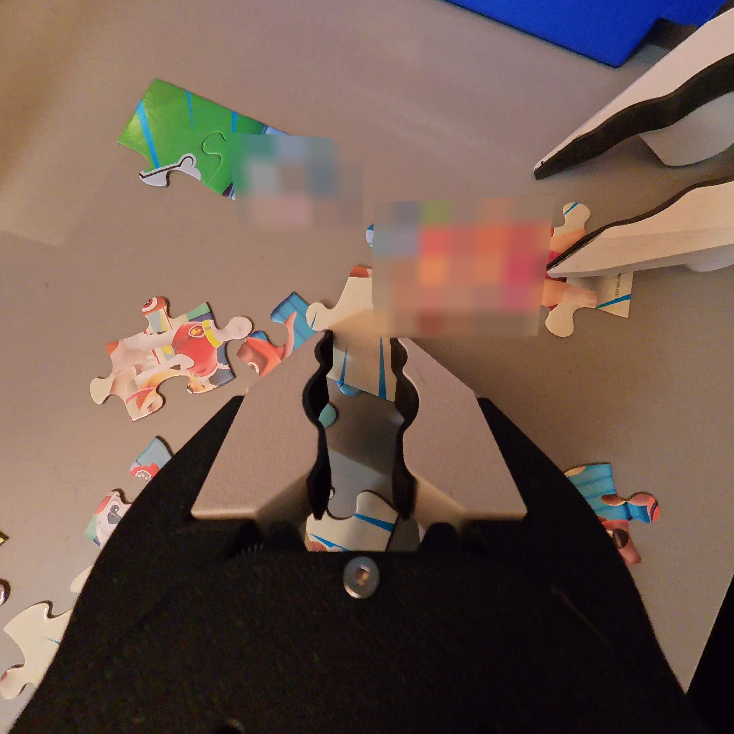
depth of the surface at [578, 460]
0.145 meters
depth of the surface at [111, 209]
0.169 meters
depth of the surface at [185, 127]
0.172 meters
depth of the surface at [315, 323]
0.158 meters
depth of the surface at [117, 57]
0.178 meters
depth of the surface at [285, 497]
0.066 meters
